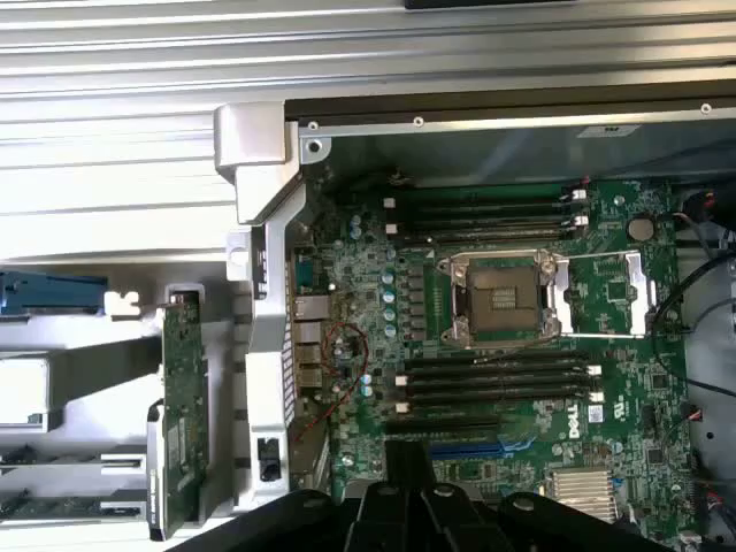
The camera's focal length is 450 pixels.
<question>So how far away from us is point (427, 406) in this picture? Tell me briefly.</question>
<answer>The depth at point (427, 406) is 356 millimetres.</answer>
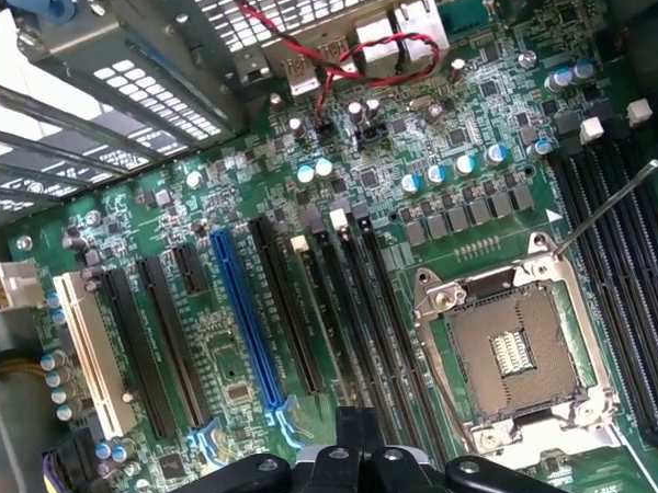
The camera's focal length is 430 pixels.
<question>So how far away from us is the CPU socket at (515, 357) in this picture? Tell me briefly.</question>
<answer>The depth at the CPU socket at (515, 357) is 207 millimetres.</answer>
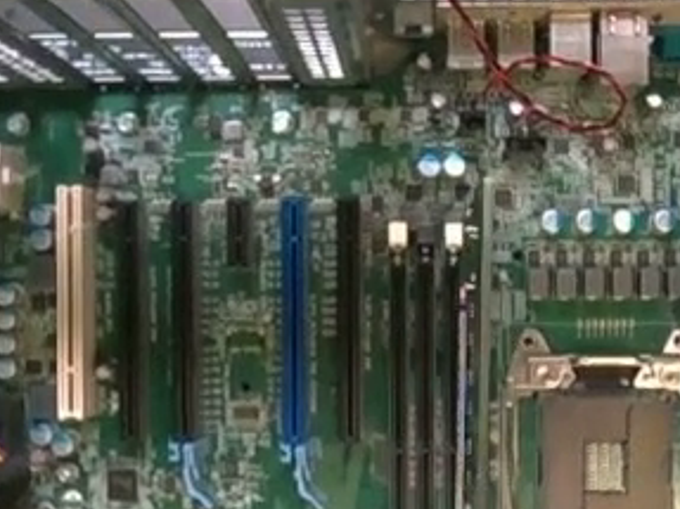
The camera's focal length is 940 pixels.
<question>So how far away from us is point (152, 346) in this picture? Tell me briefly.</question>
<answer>The depth at point (152, 346) is 357 millimetres.</answer>
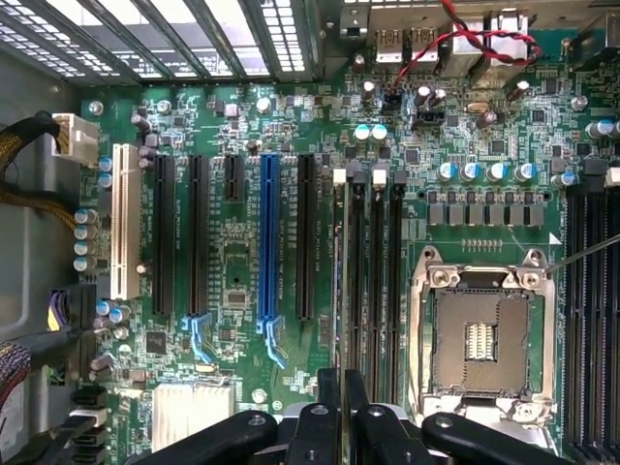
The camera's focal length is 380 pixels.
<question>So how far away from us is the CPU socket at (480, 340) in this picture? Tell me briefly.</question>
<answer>The depth at the CPU socket at (480, 340) is 206 millimetres.</answer>
